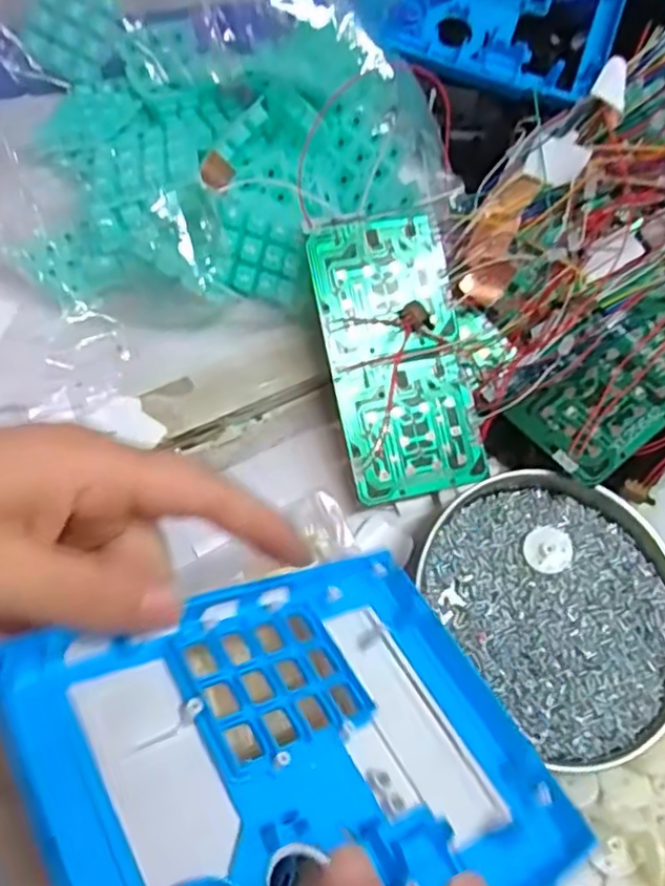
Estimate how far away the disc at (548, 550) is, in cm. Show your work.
Endpoints: (522, 550), (573, 550)
Real size ≈ 2.5 cm
Size in the image = 573 − 522 = 51 px
Focal length ≈ 710 px
Distance = focal length × real size / size in the image = 710 × 2.5 / 51 = 34.8 cm
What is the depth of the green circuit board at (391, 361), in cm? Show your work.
Endpoints: (367, 220), (424, 496)
Real size ≈ 14.6 cm
Size in the image = √((424 − 367)² + (496 − 220)²) = 282 px
Distance = focal length × real size / size in the image = 710 × 14.6 / 282 = 36.8 cm
